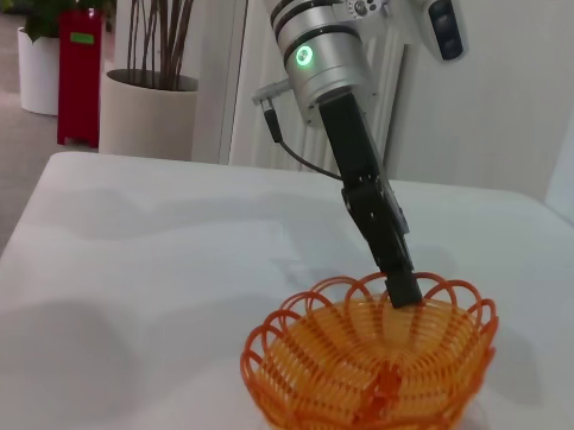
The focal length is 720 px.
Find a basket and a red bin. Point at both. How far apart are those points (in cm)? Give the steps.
Basket: pixel (361, 393), depth ~ 41.3 cm
Red bin: pixel (80, 69), depth ~ 330.4 cm
Difference across the image ~ 141.8 cm
Depth difference = 330.4 - 41.3 = 289.1 cm
Straight-line distance = sqrt(difference across the image**2 + depth difference**2) = sqrt(141.8**2 + 289.1**2) = 322.0 cm
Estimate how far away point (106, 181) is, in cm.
77.2
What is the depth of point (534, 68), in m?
1.276
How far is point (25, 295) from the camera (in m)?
0.516
